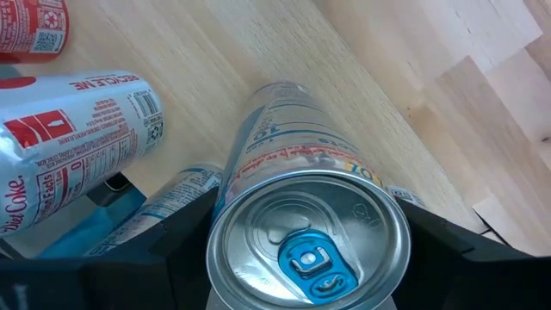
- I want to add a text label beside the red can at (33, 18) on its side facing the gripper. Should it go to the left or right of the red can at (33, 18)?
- Right.
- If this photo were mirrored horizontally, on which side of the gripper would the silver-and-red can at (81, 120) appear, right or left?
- Right.
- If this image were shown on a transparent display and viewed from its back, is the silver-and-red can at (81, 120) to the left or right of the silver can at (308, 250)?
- Right.
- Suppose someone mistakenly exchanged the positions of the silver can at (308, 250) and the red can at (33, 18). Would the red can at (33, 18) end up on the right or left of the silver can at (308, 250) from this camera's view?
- Right.
